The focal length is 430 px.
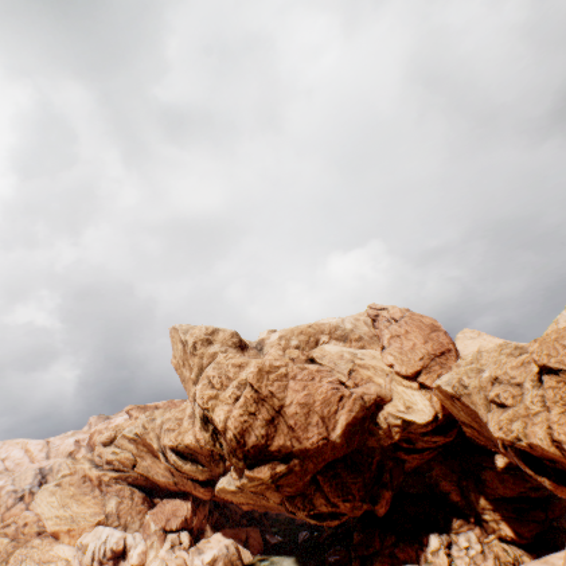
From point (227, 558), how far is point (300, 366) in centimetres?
4152

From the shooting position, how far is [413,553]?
214 feet

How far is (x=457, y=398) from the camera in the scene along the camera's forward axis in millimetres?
56526

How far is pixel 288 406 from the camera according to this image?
184ft

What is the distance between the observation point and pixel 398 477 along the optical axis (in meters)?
67.5

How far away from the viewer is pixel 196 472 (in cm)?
7496

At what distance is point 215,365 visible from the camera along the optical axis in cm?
6277

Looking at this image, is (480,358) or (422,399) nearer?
(480,358)

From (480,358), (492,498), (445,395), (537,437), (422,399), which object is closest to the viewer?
(537,437)

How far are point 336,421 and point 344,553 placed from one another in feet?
103

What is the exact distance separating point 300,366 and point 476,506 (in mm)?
35246

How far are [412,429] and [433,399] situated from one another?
5.24m

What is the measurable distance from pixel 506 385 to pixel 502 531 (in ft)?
117

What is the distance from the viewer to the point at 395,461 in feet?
218

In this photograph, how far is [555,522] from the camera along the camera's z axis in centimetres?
7486

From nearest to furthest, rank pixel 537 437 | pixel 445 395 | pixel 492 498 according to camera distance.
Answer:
pixel 537 437
pixel 445 395
pixel 492 498

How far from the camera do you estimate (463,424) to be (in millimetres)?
59910

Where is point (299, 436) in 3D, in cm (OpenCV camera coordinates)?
(165, 1979, 5533)

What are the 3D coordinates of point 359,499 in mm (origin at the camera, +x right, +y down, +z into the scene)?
(10360, 31099, 63037)

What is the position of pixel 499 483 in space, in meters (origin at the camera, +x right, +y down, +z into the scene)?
(31.08, 29.81, 67.94)

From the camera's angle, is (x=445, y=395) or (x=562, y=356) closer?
(x=562, y=356)

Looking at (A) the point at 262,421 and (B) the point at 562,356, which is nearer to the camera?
(B) the point at 562,356

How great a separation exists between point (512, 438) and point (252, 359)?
33.7 m
